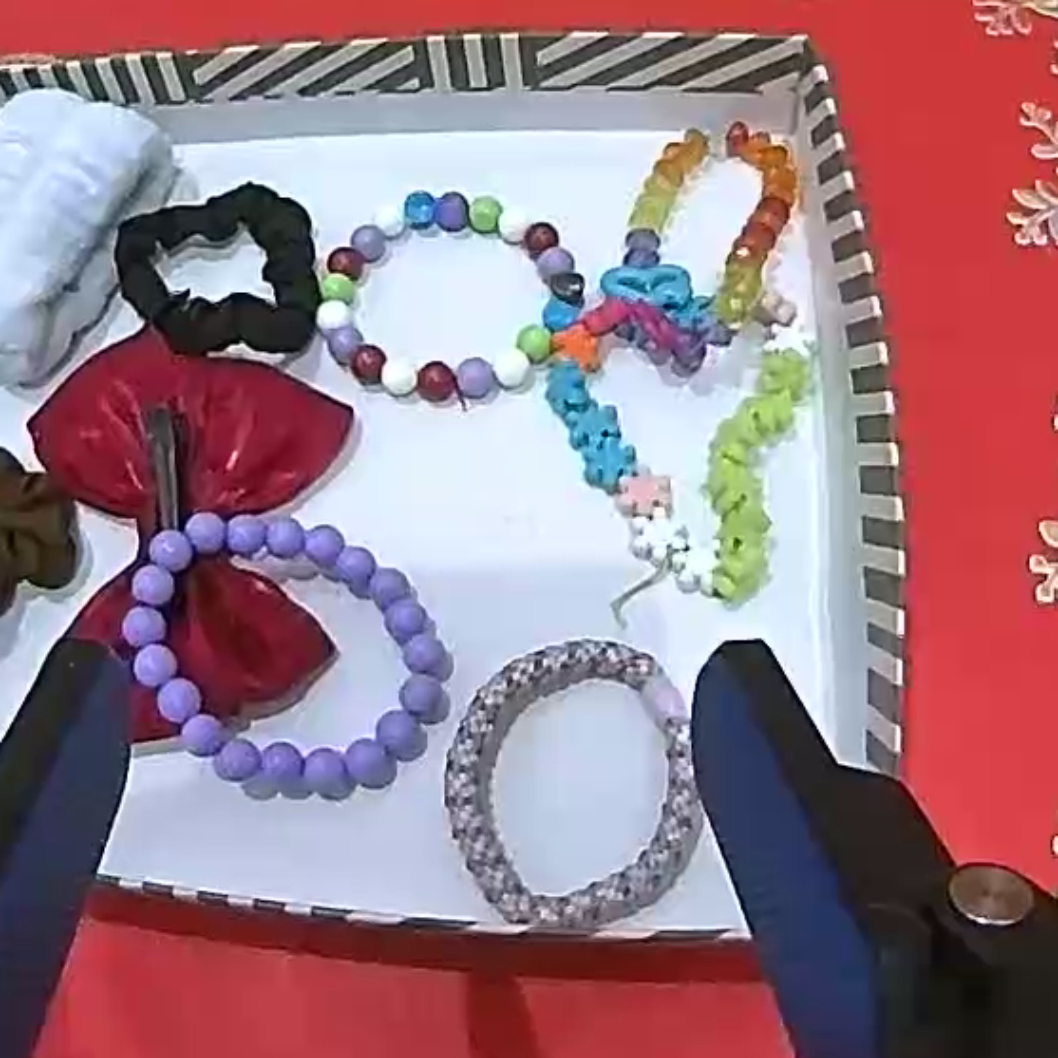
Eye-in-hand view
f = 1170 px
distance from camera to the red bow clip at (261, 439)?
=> 28.1 centimetres
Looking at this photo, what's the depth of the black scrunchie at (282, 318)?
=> 30.0 centimetres
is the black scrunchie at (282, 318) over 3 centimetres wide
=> yes
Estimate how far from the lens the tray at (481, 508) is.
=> 27.4 centimetres
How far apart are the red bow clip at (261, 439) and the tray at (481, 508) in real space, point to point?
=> 5.5 centimetres
